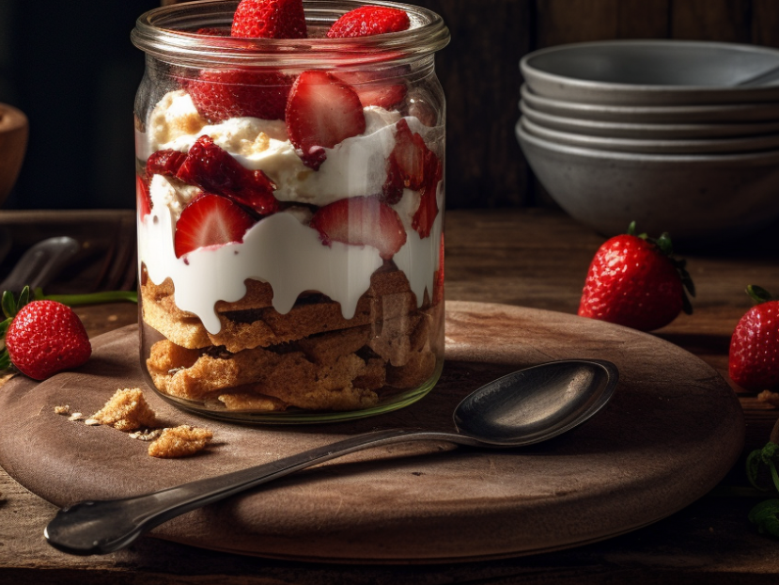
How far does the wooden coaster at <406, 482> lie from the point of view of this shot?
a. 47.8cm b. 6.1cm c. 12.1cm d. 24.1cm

a. 47.8cm

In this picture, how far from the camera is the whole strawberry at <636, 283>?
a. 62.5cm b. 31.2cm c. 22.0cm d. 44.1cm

a. 62.5cm

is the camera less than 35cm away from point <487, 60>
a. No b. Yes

a. No

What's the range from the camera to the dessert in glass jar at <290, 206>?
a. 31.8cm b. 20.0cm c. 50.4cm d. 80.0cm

c. 50.4cm

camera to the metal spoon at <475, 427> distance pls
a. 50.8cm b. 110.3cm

a. 50.8cm

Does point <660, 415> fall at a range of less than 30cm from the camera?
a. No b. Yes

a. No

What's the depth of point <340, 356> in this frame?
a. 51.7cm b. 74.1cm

a. 51.7cm

